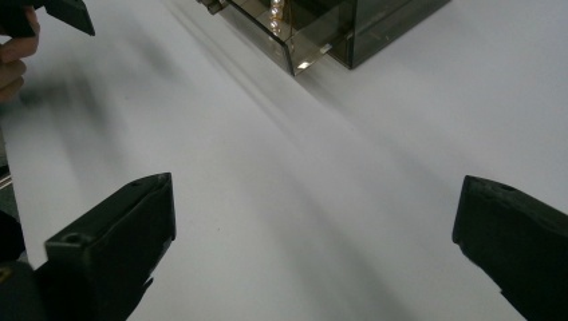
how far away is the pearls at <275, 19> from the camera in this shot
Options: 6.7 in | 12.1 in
12.1 in
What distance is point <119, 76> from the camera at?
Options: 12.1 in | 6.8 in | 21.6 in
12.1 in
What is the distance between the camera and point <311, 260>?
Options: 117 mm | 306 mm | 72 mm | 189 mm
189 mm
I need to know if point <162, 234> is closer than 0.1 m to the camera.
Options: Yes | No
Yes
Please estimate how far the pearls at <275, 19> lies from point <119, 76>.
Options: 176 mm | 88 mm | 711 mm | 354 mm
176 mm
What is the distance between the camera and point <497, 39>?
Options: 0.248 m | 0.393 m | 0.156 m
0.248 m
